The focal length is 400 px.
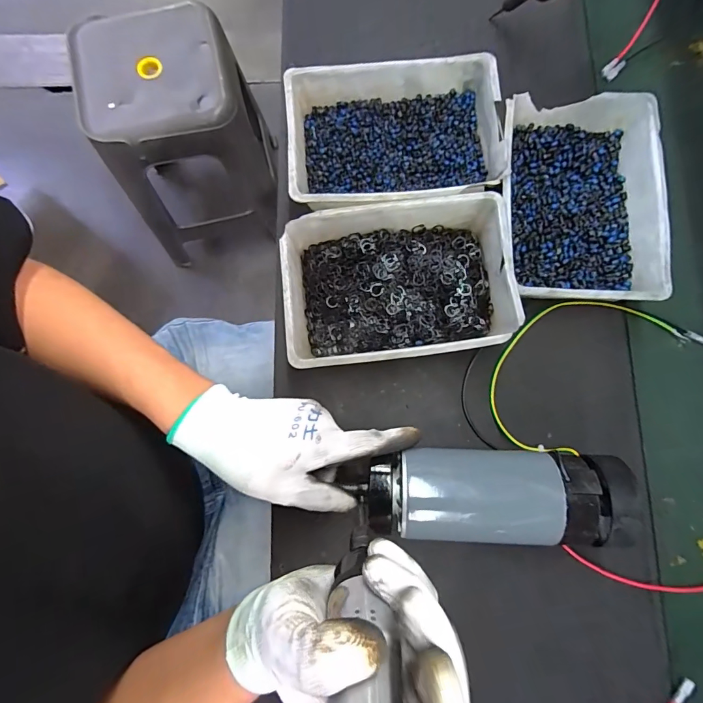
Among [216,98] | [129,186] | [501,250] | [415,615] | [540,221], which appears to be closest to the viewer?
[415,615]

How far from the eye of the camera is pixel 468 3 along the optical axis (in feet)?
1.596

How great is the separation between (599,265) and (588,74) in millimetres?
245

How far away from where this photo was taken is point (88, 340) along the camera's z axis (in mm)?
311

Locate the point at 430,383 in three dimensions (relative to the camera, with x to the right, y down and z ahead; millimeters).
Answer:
(77, 32, 390)

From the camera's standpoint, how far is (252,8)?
1.437 metres

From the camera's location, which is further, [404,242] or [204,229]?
[204,229]

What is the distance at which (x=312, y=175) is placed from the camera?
1.345ft

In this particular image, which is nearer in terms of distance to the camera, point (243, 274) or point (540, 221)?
point (540, 221)

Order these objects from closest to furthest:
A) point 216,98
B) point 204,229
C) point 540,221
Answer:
point 540,221 → point 216,98 → point 204,229

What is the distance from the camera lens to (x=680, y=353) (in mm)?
387

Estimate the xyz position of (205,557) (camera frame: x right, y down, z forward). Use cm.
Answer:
(-18.1, 25.5, 49.3)

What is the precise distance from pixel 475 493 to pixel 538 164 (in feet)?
1.115

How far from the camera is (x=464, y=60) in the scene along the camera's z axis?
0.395m

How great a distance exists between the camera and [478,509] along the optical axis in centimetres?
30.8

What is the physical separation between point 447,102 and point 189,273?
1.050 meters

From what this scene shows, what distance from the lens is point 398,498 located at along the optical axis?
0.316 meters

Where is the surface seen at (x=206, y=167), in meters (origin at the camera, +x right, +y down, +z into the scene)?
(-0.449, -0.568, 1.253)

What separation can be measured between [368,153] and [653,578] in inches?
19.22

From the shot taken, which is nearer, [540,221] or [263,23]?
[540,221]

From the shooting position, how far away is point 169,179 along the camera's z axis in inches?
50.41

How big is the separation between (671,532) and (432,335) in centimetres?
28.5

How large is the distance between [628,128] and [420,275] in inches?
10.50
